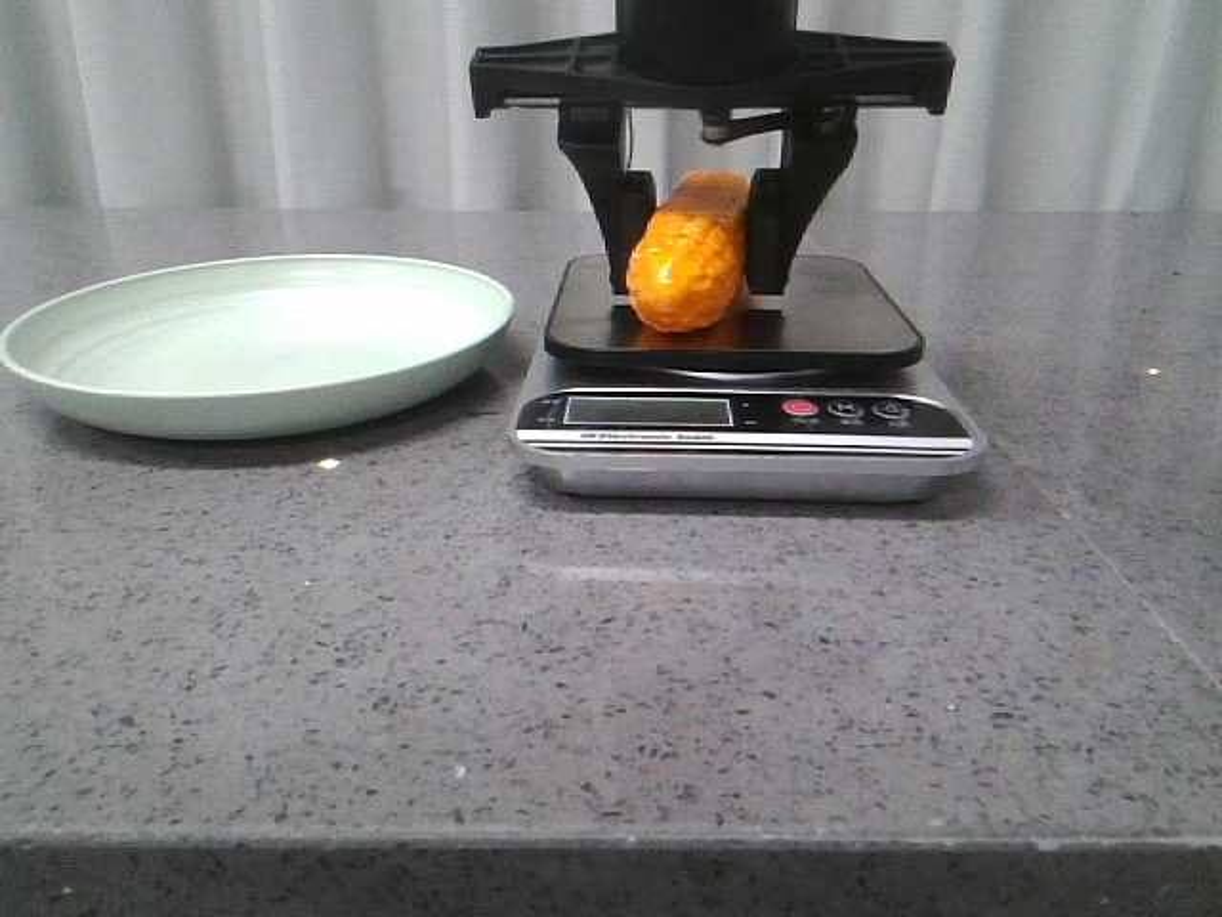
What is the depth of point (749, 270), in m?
0.364
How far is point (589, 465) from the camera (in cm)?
27.8
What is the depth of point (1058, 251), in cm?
82.9
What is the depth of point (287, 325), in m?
0.465
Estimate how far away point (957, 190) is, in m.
0.756
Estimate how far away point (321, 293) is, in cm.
47.9
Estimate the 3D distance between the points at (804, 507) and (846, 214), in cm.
59.1
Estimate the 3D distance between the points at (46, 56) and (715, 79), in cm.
75.4
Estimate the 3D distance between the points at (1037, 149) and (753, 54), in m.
0.622
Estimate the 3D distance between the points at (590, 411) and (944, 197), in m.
0.555
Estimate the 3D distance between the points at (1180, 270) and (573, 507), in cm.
77.3
